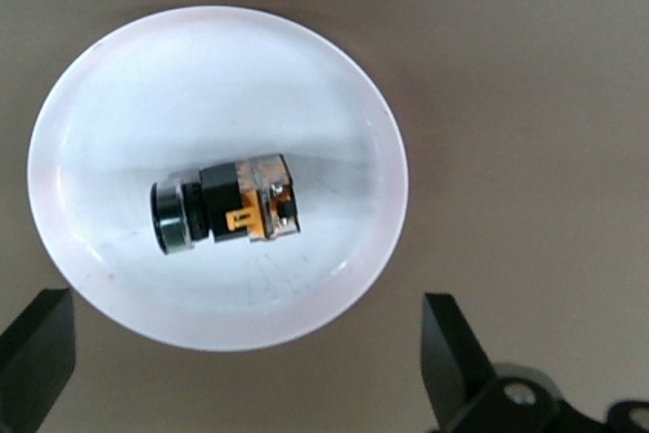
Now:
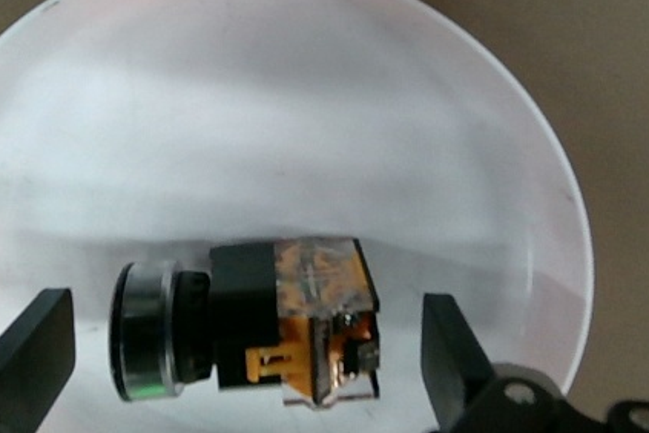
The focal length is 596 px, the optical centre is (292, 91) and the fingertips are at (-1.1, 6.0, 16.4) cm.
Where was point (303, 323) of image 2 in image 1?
[253, 195]
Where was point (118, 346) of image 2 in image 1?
[159, 223]
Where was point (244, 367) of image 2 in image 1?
[226, 222]
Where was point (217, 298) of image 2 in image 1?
[206, 190]
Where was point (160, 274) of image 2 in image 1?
[174, 186]
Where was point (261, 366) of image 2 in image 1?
[235, 221]
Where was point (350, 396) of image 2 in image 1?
[284, 233]
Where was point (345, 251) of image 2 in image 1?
[275, 160]
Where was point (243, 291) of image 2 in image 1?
[220, 185]
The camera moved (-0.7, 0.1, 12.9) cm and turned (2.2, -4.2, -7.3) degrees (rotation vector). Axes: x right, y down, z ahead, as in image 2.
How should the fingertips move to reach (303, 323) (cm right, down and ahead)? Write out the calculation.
Match in image 1: (253, 195)
Lens distortion: small
Corrected for the turn = (253, 195) rotated by (-2.2, 4.2, 7.3) degrees = (282, 215)
Shift in y = 215 - 323 = -108 px
Pixels from centre = 215 - 91 = 124 px
Depth = (focal length * move down - pixels from centre * move ahead) / shift = (596 * 0.1 - 124 * 12.9) / (-108) = (59.6 - 1599.6) / (-108) = -1540 / (-108) = 14.3 cm
Right of the camera = (x - centre x) * depth / focal length = (303 - 292) * 14.3 / 596 = 0.3 cm
Down from the camera = (y - centre y) * depth / focal length = (323 - 91) * 14.3 / 596 = 5.6 cm
From the fingertips = (right, down, depth) - fingertips = (0.3, 5.6, 14.3) - (-1.1, 6.0, 16.4) = (1.4, -0.4, -2.1) cm
Would closing now pinch that exact spot? yes
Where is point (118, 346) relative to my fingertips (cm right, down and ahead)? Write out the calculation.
Match in image 1: (159, 223)
Lens distortion: small
Corrected for the turn = (159, 223) rotated by (-2.2, 4.2, 7.3) degrees = (186, 230)
Shift in y = 230 - 346 = -116 px
Pixels from centre = 230 - 91 = 139 px
Depth = (focal length * move down - pixels from centre * move ahead) / shift = (596 * 0.1 - 139 * 12.9) / (-116) = (59.6 - 1793.1) / (-116) = -1733.5 / (-116) = 14.9 cm
Right of the camera = (x - centre x) * depth / focal length = (118 - 292) * 14.9 / 596 = -4.3 cm
Down from the camera = (y - centre y) * depth / focal length = (346 - 91) * 14.9 / 596 = 6.4 cm
From the fingertips = (right, down, depth) - fingertips = (-4.3, 6.4, 14.9) - (-1.1, 6.0, 16.4) = (-3.2, 0.4, -1.5) cm
Would closing now pinch that exact spot? maybe
